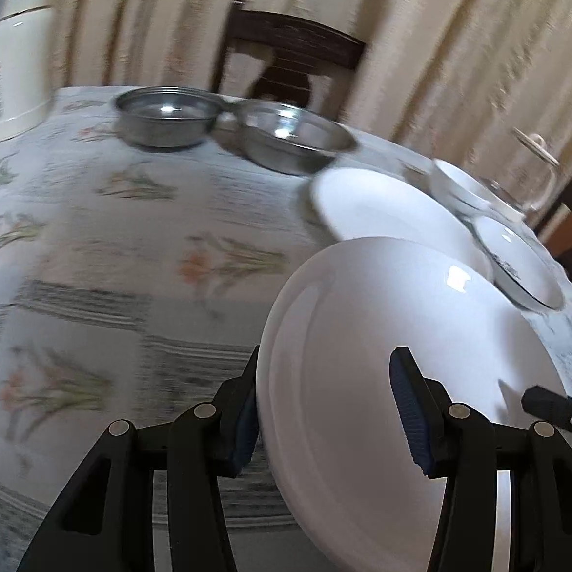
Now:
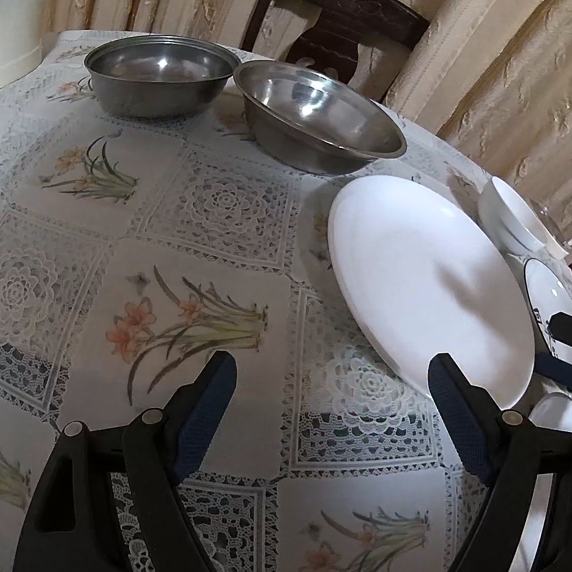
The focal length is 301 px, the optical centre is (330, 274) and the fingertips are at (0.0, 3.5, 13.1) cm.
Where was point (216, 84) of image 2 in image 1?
[214, 120]
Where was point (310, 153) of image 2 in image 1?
[291, 158]
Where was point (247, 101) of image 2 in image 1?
[241, 130]
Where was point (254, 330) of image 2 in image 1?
[277, 262]
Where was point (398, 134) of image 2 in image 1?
[352, 139]
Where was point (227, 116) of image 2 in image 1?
[224, 143]
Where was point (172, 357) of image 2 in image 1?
[225, 279]
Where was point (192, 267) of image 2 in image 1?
[229, 231]
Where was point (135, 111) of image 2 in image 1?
[160, 142]
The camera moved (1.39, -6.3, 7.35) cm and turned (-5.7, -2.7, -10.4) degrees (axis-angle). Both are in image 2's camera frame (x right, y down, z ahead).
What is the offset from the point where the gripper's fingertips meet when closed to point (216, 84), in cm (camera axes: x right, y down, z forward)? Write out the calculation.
In image 1: (214, 120)
Lens distortion: too large to triangulate
Estimated depth ≈ 18.0 cm
Right of the camera ≈ -8.5 cm
Down from the camera ≈ -14.2 cm
Offset = (right, down, depth) - fingertips = (-8.5, -14.2, 18.0) - (0.0, 3.5, 13.1) = (-8.5, -17.7, 4.9) cm
If I closed now, would that point be between the fingertips? no
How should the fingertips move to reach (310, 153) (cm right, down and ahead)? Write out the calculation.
In image 1: (291, 158)
Lens distortion: too large to triangulate
Estimated depth ≈ 20.2 cm
Right of the camera ≈ -1.4 cm
Down from the camera ≈ -8.7 cm
Offset = (right, down, depth) - fingertips = (-1.4, -8.7, 20.2) - (0.0, 3.5, 13.1) = (-1.4, -12.2, 7.1) cm
If I closed now, would that point be between the fingertips? no
